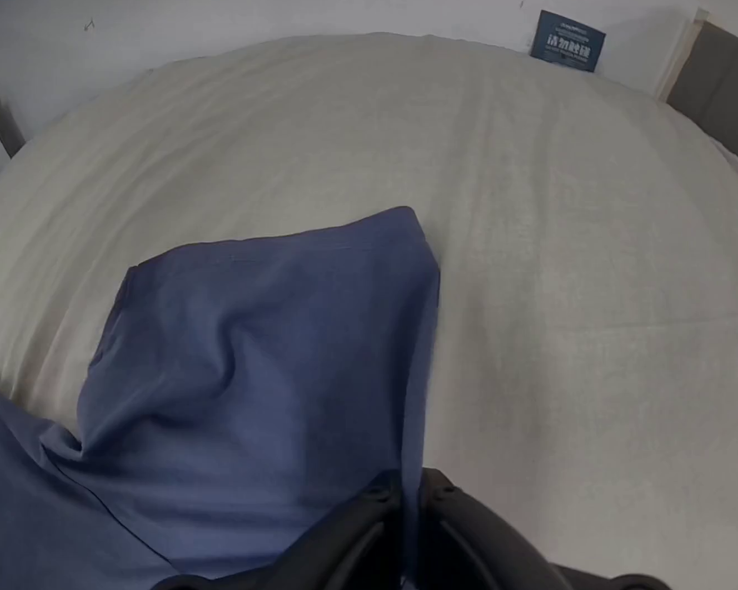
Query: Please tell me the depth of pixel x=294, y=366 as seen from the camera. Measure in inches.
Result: 5.1 in
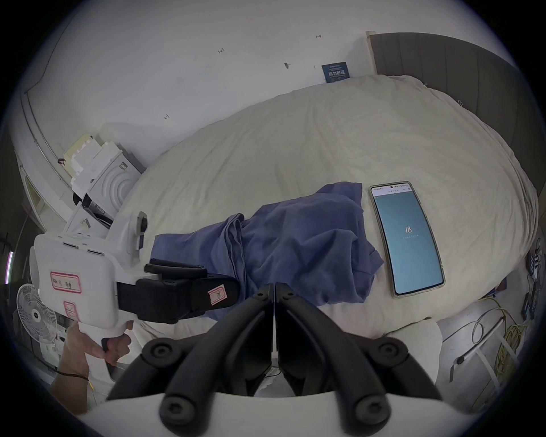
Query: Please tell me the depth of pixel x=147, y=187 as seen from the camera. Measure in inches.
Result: 28.6 in
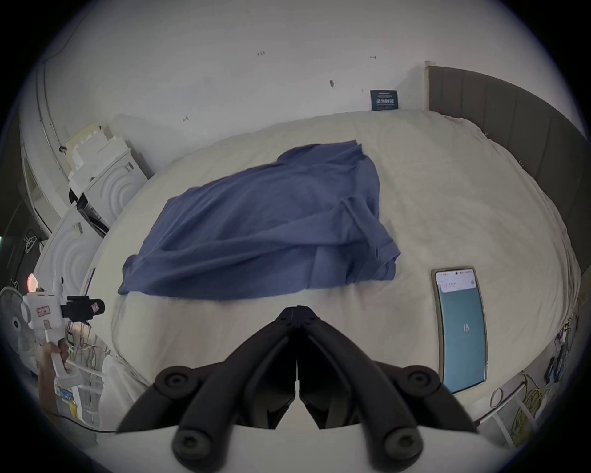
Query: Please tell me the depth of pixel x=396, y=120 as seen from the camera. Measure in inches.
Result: 20.7 in
